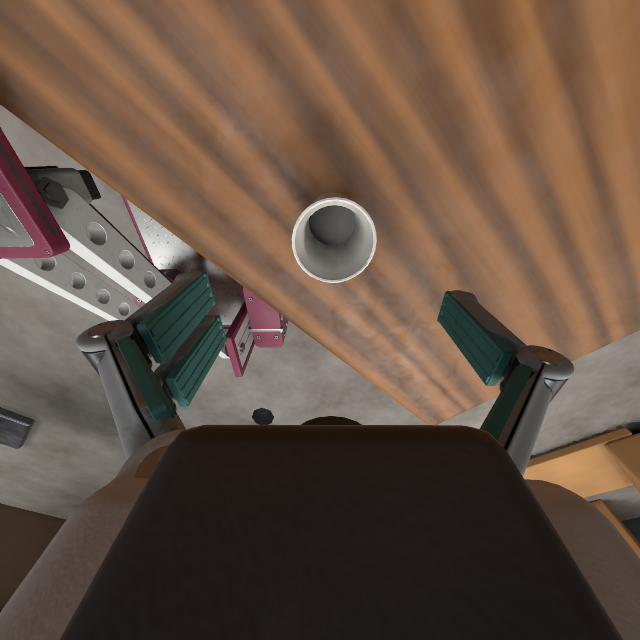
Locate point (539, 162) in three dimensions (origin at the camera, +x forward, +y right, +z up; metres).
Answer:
(0.259, 0.233, 0.167)

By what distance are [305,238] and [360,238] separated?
0.189 feet

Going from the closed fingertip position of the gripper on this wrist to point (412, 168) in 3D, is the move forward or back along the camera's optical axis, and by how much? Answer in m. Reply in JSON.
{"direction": "forward", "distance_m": 0.132}

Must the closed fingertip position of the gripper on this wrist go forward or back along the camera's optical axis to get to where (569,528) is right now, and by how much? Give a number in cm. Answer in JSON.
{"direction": "back", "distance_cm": 10.0}

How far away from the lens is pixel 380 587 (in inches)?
0.55

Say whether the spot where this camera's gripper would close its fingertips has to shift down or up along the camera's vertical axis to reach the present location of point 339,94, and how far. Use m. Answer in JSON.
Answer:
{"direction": "up", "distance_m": 0.208}

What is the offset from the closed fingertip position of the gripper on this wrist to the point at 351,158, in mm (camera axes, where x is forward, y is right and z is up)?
(128, 29, 166)

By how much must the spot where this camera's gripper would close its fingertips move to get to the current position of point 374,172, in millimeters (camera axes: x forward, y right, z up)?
(134, 55, 155)

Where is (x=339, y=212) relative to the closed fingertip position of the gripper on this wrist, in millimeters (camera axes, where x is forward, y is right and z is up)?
(155, 19, 120)

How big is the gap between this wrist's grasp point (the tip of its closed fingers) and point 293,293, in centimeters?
22.6

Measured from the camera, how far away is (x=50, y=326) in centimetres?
146.8

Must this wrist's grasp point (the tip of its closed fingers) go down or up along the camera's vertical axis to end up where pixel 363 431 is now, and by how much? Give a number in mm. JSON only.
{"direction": "down", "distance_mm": 17}

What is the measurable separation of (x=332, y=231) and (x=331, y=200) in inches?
4.02

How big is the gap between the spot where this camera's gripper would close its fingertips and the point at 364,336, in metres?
0.272

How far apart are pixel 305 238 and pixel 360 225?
0.059 meters

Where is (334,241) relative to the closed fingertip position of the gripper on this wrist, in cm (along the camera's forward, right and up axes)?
(17.4, 1.4, 9.2)

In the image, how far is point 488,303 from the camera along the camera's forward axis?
0.355 metres

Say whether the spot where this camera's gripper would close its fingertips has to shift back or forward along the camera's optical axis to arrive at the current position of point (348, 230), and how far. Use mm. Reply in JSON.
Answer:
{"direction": "forward", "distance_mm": 166}

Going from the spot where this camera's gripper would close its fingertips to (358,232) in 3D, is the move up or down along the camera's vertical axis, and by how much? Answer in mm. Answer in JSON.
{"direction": "up", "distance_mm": 89}

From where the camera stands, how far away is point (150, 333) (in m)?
0.085
